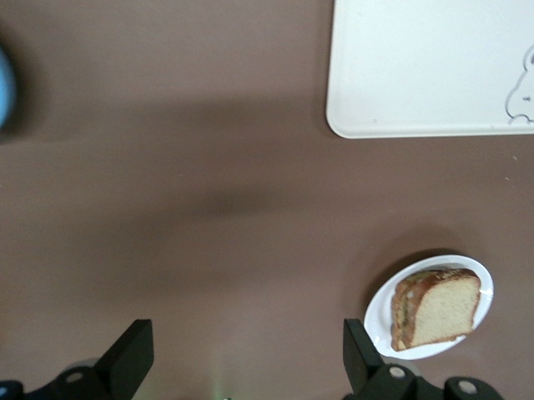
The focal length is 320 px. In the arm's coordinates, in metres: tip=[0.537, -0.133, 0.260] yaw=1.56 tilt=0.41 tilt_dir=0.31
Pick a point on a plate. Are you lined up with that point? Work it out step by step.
Plate: at (379, 311)
Spot straight below the gripper: (230, 156)
Offset right in the image ≈ 0.223 m
Offset up in the image ≈ -0.276 m
Image right, in the arm's axes = (cos(yaw), sin(yaw)) = (cos(1.56), sin(1.56)) = (0.011, 1.000)
Image up, in the arm's axes = (-sin(yaw), cos(yaw)) = (-1.000, 0.011)
Move = offset right × image right + offset up × image up = 0.223 × (0.011, 1.000) + (-0.276) × (-1.000, 0.011) = (0.278, 0.220) m
Target = tip + move = (0.537, -0.133) + (0.278, 0.220) = (0.815, 0.087) m
Length of the move = √(0.278² + 0.220²) = 0.355 m
Lined up (within 0.02 m)? 0.355 ≥ 0.02, so no
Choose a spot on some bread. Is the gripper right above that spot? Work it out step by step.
Bread: at (443, 311)
Spot straight below the gripper: (230, 156)
Offset right in the image ≈ 0.304 m
Offset up in the image ≈ -0.246 m
Image right, in the arm's axes = (cos(yaw), sin(yaw)) = (cos(1.56), sin(1.56)) = (0.011, 1.000)
Image up, in the arm's axes = (-sin(yaw), cos(yaw)) = (-1.000, 0.011)
Move = offset right × image right + offset up × image up = 0.304 × (0.011, 1.000) + (-0.246) × (-1.000, 0.011) = (0.249, 0.301) m
Target = tip + move = (0.537, -0.133) + (0.249, 0.301) = (0.786, 0.168) m
Length of the move = √(0.249² + 0.301²) = 0.391 m
Lined up (within 0.02 m)? 0.391 ≥ 0.02, so no
